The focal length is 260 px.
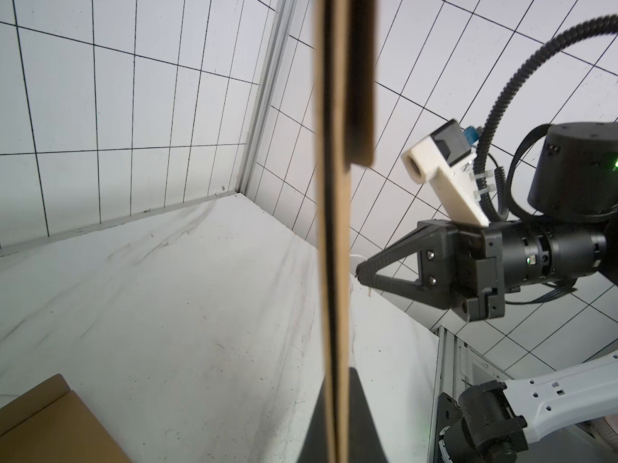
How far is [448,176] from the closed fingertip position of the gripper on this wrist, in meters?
0.18

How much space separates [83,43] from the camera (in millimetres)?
403

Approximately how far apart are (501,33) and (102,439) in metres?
0.81

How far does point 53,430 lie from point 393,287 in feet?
1.27

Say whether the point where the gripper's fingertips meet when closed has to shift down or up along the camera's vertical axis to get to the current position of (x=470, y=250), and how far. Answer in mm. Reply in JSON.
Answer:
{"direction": "up", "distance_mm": 36}

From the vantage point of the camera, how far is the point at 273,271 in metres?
0.62

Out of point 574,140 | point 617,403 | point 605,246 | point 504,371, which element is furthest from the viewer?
point 504,371

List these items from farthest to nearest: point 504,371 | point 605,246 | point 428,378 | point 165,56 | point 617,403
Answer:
point 504,371 > point 428,378 > point 165,56 > point 617,403 > point 605,246

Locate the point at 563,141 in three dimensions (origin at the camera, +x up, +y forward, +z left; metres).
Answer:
(0.063, 0.178, -0.190)

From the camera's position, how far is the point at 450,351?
0.61 meters

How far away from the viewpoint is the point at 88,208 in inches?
20.96

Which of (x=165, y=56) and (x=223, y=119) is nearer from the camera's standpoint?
(x=165, y=56)

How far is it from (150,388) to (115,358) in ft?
0.21

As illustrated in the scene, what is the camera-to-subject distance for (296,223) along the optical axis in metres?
0.80

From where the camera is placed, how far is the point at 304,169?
73.4cm

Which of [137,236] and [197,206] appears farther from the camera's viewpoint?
[197,206]

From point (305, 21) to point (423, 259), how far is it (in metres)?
0.63

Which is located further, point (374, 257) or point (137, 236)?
point (137, 236)

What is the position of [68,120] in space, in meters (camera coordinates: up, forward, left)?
(0.162, 0.440, 0.372)

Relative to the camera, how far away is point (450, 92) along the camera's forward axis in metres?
0.51

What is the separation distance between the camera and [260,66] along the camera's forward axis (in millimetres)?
664

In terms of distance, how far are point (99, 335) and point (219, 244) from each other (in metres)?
0.27

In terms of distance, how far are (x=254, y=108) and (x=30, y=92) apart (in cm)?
43.6

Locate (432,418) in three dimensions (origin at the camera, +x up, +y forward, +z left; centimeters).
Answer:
(-32.5, 46.1, -23.0)

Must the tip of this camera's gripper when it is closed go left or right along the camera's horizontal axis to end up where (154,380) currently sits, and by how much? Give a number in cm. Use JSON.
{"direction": "left", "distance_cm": 21.5}

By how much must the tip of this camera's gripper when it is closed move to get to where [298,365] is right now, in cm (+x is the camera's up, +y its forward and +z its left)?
(-16.8, 35.8, 2.5)

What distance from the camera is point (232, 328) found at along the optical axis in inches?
18.33
